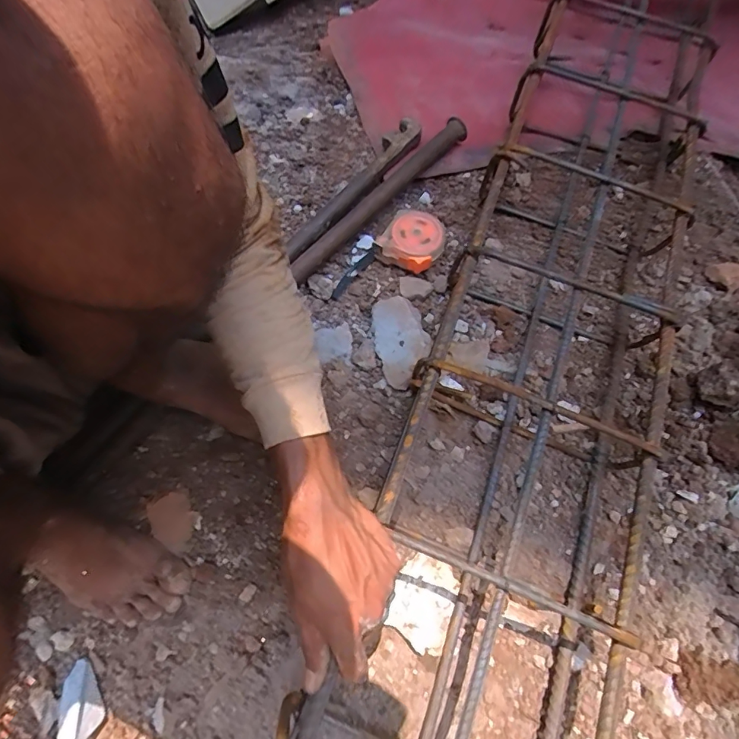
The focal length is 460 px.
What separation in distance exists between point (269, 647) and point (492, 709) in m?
0.225

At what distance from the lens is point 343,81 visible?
83.5cm

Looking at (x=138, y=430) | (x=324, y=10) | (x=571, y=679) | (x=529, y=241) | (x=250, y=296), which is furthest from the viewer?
(x=324, y=10)

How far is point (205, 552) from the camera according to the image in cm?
49.8

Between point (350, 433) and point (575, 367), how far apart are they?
29.3 cm

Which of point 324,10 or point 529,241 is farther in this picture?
point 324,10

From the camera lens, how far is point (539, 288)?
61.5 cm

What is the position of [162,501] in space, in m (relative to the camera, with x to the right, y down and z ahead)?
(-0.228, 0.145, 0.507)

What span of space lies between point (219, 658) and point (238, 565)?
0.317 feet

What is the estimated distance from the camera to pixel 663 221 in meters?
0.675

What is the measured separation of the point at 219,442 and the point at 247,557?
13.2 centimetres

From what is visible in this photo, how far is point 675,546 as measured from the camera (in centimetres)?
48.0

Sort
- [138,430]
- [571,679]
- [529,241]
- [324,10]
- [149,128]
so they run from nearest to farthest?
1. [149,128]
2. [571,679]
3. [138,430]
4. [529,241]
5. [324,10]

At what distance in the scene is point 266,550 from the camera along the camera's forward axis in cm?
49.3

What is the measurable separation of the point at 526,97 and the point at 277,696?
811 mm

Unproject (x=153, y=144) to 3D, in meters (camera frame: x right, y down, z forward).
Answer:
(-0.059, -0.061, 0.127)

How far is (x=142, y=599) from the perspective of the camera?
18.79 inches

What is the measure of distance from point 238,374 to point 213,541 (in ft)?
0.758

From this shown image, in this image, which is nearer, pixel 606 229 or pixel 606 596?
pixel 606 596

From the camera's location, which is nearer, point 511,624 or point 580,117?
point 511,624

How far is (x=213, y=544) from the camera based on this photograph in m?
0.499

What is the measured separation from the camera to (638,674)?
0.437 meters

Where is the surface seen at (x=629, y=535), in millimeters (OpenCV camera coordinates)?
(280, 179, 497)
